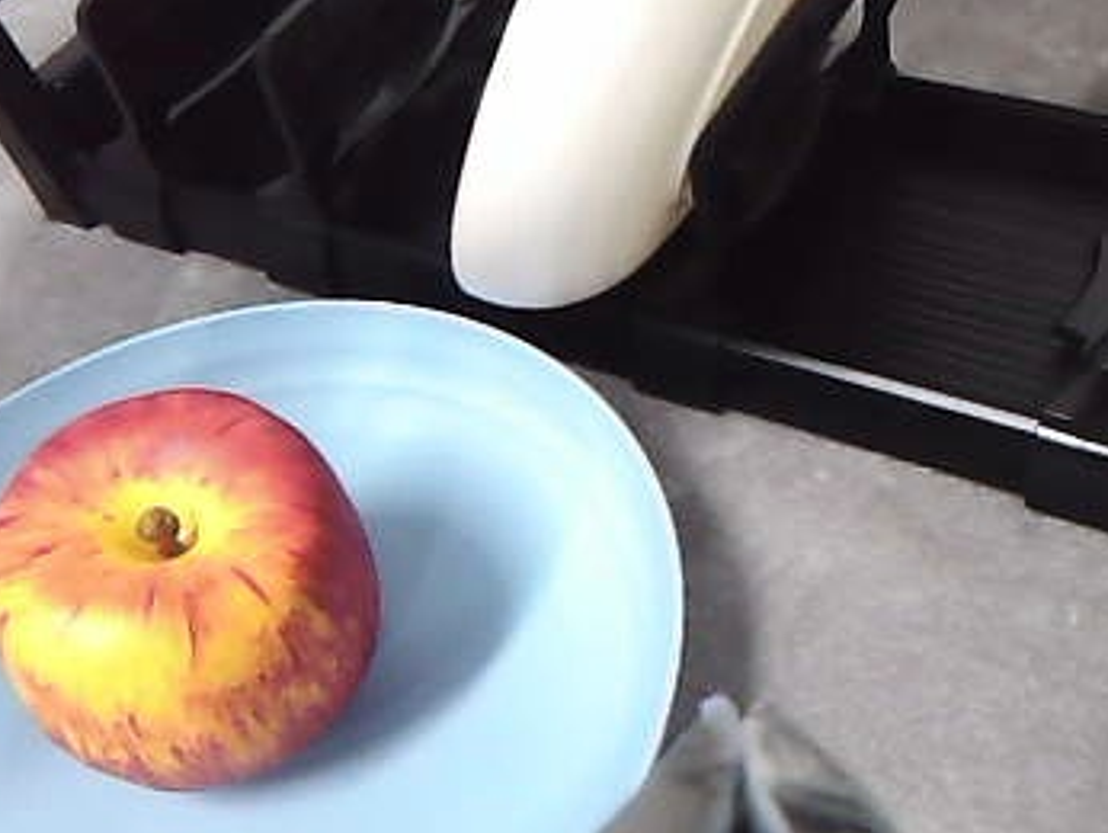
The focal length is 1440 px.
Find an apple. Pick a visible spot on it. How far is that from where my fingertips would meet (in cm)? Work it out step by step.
Where the fingertips would meet: pixel (741, 752), depth: about 13.4 cm
Apple: pixel (177, 584), depth: about 26.3 cm
Forward = object depth - fingertip depth = 26.3 - 13.4 = 12.9 cm
Right of the fingertips: about -10.2 cm
Down from the fingertips: about -0.6 cm
Straight-line distance = sqrt(forward^2 + right^2 + down^2) = sqrt(12.9^2 + (-10.2)^2 + (-0.6)^2) = 16.5 cm
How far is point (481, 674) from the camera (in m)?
0.307
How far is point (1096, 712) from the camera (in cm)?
28.9
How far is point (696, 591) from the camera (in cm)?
32.0
